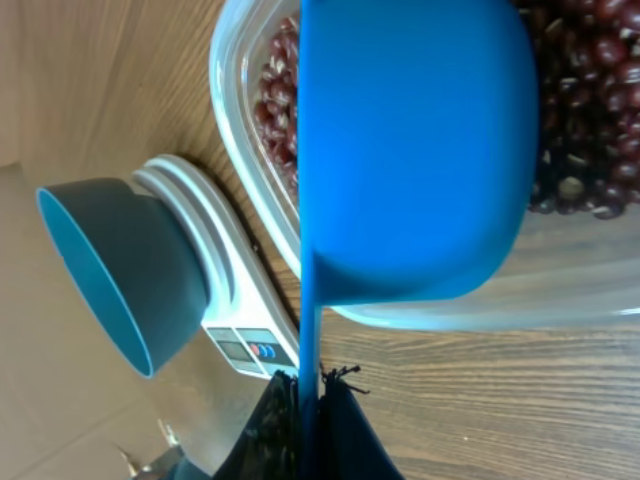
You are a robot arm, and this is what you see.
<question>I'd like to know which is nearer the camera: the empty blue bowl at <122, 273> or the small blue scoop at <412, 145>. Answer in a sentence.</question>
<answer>Of the empty blue bowl at <122, 273> and the small blue scoop at <412, 145>, nearest the camera position is the small blue scoop.</answer>
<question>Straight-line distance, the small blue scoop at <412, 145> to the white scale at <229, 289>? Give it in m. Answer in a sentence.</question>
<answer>The white scale at <229, 289> lies at a distance from the small blue scoop at <412, 145> of about 0.276 m.</answer>
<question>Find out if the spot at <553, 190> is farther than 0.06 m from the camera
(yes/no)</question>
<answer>Yes</answer>
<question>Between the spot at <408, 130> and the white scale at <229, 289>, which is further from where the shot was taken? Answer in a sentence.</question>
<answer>In this photo, of the white scale at <229, 289> and the spot at <408, 130>, the more distant one is the white scale at <229, 289>.</answer>
